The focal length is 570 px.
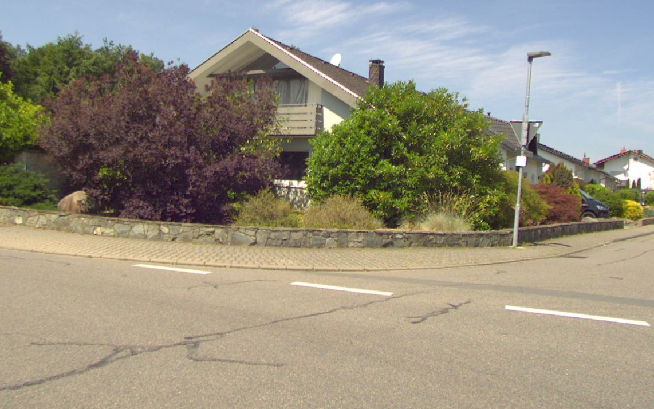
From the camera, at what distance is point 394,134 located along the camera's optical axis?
17.9 m

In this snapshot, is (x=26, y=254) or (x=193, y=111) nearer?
(x=26, y=254)

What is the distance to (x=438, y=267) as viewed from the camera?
37.7 feet

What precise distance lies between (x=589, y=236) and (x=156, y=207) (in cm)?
1457

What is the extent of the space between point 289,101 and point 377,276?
16.0 m

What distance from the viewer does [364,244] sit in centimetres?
1326

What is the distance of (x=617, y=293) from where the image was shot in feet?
29.3

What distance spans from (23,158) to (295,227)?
31.3 feet

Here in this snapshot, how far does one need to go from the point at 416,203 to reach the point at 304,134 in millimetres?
6392

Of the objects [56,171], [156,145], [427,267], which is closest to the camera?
[427,267]

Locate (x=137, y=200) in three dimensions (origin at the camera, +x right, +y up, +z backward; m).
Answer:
(-4.63, 0.08, -13.42)

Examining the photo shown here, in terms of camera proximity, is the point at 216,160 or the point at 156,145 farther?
the point at 216,160

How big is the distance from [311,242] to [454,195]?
23.0ft

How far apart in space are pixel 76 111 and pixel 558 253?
12930 mm

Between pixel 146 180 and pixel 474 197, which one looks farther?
pixel 474 197

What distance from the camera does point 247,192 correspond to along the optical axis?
14.9 m

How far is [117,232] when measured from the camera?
12.6 meters

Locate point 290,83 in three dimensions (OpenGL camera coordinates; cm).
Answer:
(-161, 501, -2436)

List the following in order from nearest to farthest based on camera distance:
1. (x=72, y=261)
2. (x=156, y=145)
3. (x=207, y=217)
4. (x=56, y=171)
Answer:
(x=72, y=261)
(x=156, y=145)
(x=207, y=217)
(x=56, y=171)

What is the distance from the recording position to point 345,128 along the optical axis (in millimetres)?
18881

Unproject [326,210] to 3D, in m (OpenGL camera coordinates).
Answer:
(-0.04, -0.15, -15.32)

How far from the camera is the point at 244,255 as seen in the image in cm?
1111

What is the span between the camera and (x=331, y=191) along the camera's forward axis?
18.7 metres
